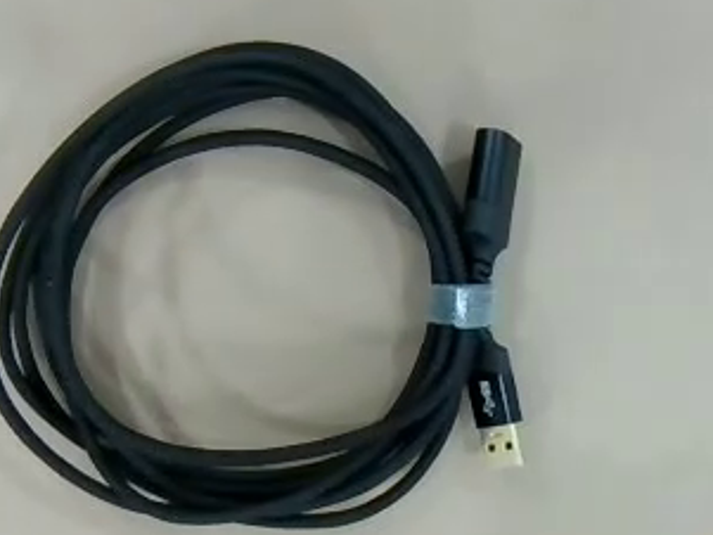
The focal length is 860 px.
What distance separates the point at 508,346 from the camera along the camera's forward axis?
247mm

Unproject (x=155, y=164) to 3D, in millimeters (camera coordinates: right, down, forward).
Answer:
(-57, -29, 237)

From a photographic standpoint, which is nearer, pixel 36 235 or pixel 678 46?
pixel 36 235

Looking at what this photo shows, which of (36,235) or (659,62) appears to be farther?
(659,62)

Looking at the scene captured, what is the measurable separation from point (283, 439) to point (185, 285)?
5.2 cm

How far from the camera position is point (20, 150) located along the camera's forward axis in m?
0.239

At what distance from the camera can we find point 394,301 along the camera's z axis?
24.5 centimetres

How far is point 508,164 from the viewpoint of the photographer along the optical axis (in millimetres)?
234

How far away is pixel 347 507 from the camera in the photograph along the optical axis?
9.35 inches

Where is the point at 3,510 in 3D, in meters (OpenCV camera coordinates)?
(-0.110, 0.071, 0.241)

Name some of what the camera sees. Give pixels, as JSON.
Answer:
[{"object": "coiled cable", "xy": [39, 370]}]

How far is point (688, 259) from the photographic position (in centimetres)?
24.9

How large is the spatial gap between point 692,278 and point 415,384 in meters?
0.093

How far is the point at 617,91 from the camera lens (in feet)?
0.810

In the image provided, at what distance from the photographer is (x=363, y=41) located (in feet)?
0.797

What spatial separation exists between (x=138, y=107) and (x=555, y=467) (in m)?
0.159

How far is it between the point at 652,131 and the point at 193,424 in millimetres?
162
